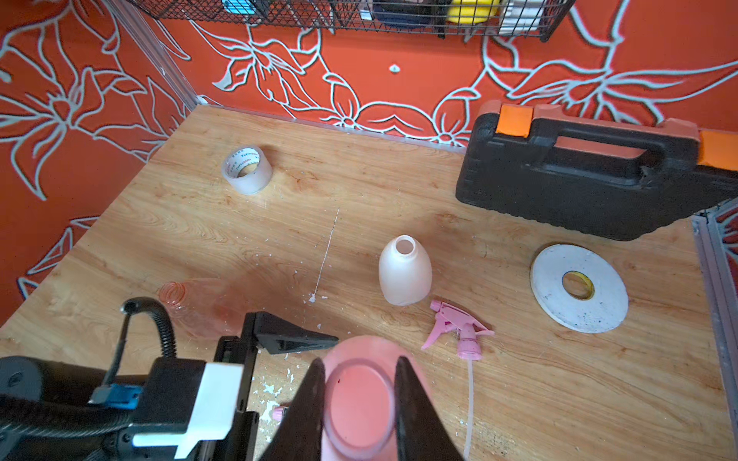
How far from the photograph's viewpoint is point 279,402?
37.3 cm

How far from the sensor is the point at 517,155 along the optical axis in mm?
321

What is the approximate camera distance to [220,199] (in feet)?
1.878

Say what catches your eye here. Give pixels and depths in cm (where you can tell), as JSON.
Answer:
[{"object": "clear orange-pink bottle", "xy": [200, 308]}, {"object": "open white bottle", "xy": [404, 275], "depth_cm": 32.3}, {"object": "all-pink nozzle", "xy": [460, 331], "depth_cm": 37.4}, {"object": "table", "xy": [360, 179], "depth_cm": 54.5}, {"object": "pink bottle", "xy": [360, 402], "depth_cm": 7.4}]

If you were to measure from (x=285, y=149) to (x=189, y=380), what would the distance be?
0.535 m

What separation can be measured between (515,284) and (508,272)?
2.1 centimetres

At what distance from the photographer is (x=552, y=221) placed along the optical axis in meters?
0.426

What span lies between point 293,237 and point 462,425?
0.381 m

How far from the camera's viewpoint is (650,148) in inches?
10.62

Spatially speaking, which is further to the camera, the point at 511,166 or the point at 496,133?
the point at 511,166

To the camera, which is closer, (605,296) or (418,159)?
(605,296)

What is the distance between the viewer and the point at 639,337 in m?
0.352

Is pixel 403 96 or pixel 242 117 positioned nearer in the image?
pixel 403 96

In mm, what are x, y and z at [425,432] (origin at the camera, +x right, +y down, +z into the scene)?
(15, 46, 60)

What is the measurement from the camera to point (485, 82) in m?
0.449

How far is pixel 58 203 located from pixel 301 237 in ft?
1.853

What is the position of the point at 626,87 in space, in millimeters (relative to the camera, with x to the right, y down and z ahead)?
(395, -189, 381)

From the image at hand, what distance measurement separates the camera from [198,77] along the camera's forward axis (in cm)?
70.2
